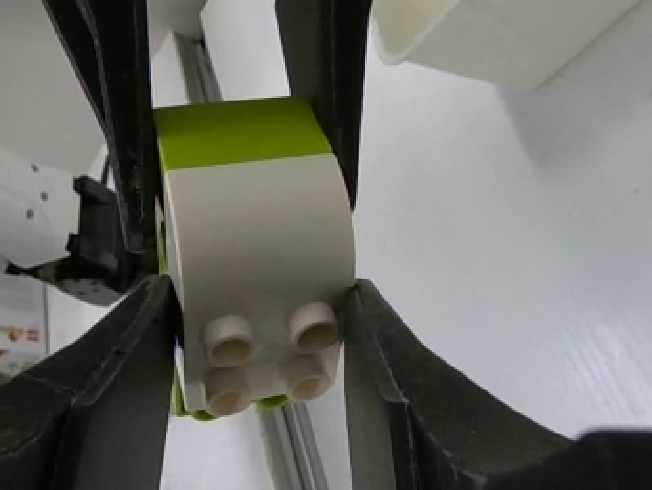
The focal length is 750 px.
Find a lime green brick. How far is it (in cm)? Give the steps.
Position in the image: (276, 127)
Edges: (157, 140), (318, 122)
Size in pixels = sqrt((318 - 157)^2 + (140 - 122)^2) = 162 px
Physical size ≈ 3.2 cm
Depth = focal length * physical size / size in pixels = 750 * 3.2 / 162 = 14.8 cm
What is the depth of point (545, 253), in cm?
37.1
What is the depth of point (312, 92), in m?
0.15
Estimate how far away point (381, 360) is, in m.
0.10
